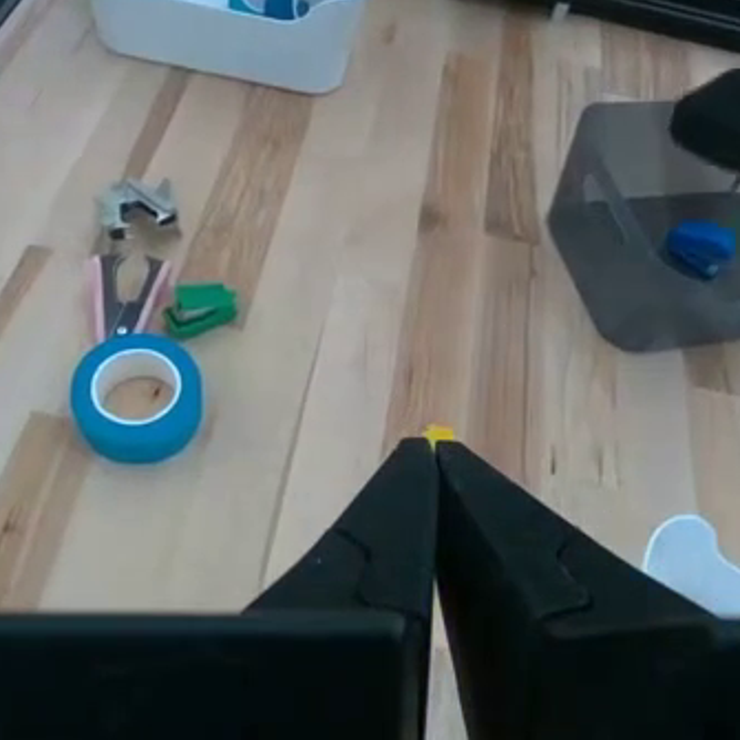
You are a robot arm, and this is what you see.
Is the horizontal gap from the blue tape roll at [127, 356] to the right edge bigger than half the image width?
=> yes
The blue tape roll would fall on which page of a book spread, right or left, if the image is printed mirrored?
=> right
